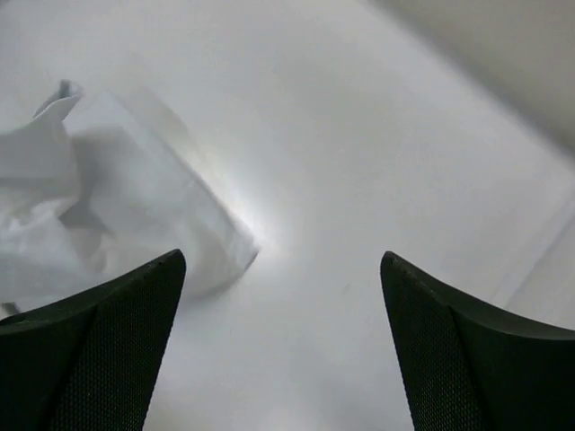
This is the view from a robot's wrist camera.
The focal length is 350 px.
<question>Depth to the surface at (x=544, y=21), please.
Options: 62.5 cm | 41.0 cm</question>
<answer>41.0 cm</answer>
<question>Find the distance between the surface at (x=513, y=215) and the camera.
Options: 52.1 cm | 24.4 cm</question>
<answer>52.1 cm</answer>
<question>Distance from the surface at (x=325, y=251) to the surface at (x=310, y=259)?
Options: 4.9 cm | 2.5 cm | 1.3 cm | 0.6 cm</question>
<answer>2.5 cm</answer>
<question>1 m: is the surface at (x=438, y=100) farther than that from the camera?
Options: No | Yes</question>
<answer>No</answer>
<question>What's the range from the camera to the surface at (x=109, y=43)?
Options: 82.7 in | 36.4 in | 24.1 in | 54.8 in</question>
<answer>24.1 in</answer>
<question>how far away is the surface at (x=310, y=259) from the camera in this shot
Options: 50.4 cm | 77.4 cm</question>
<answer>50.4 cm</answer>
